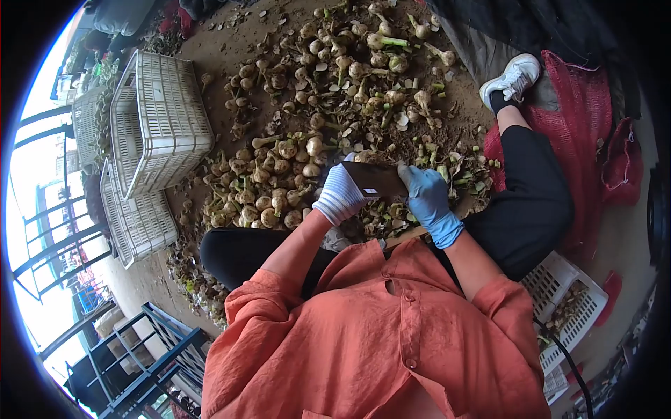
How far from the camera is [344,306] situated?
0.838ft

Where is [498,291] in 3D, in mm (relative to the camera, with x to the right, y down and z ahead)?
(244, 113, 242)

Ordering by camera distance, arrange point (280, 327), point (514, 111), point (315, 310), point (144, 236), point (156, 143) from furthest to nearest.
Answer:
point (144, 236)
point (156, 143)
point (514, 111)
point (315, 310)
point (280, 327)

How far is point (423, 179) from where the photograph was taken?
304mm

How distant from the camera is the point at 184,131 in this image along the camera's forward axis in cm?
66.1

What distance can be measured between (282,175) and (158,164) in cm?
51.0

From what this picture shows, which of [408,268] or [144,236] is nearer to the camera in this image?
[408,268]

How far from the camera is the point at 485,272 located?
0.271 meters

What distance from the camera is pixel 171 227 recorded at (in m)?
0.987

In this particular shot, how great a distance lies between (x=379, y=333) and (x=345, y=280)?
175 millimetres

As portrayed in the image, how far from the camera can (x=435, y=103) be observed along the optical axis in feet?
1.732

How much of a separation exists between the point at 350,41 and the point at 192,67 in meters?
0.795

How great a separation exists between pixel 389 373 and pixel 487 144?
2.049 ft

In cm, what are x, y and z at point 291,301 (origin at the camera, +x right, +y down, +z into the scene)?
(-7.0, 13.2, 31.1)

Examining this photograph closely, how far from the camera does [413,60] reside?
0.504 m

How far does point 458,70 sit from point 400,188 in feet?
1.731

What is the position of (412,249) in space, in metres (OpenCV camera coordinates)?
(0.139, 0.060, 0.372)

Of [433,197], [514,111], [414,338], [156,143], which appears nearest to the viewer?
[414,338]

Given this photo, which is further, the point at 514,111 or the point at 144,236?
the point at 144,236

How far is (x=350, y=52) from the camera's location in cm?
53.0

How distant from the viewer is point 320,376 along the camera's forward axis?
17.1 cm

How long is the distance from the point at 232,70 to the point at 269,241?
753 millimetres

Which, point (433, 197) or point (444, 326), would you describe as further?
point (433, 197)
